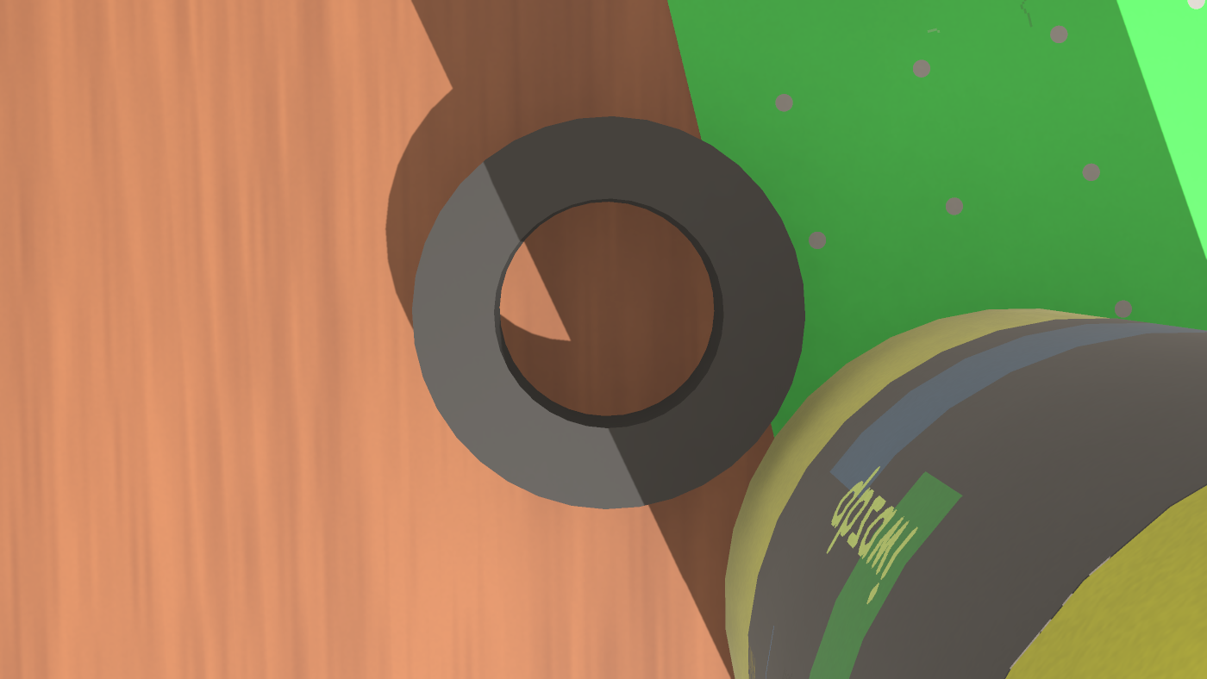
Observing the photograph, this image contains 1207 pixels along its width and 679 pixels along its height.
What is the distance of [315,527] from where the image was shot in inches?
11.15

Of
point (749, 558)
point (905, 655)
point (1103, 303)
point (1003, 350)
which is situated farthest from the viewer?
point (1103, 303)

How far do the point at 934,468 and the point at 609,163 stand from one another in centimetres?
9.0

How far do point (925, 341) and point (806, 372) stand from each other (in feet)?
0.087

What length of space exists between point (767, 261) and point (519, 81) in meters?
0.048

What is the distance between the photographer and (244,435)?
0.927 ft

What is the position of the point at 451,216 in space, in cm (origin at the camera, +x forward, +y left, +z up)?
(26.2, 2.1, 1.7)

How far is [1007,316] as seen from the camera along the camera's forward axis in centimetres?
26.3

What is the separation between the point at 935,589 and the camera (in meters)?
0.156

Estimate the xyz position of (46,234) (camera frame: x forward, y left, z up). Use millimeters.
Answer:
(281, 83, 16)

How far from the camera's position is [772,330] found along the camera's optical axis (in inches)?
10.36

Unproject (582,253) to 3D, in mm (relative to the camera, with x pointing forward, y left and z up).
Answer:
(282, 3, 13)

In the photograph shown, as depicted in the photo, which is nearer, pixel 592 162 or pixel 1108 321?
pixel 1108 321

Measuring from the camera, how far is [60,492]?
28.2 cm

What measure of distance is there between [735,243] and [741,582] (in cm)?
4.7

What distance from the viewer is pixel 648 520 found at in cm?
28.4

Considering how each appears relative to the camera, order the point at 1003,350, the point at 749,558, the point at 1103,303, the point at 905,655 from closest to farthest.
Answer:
the point at 905,655
the point at 1003,350
the point at 749,558
the point at 1103,303

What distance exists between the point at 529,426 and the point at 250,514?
4.9 cm

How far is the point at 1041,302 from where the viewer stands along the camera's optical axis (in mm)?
282

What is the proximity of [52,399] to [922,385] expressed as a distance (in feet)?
0.435

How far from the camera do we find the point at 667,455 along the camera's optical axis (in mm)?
264

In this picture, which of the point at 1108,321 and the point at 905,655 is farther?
the point at 1108,321

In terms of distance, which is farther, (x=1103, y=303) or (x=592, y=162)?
(x=1103, y=303)
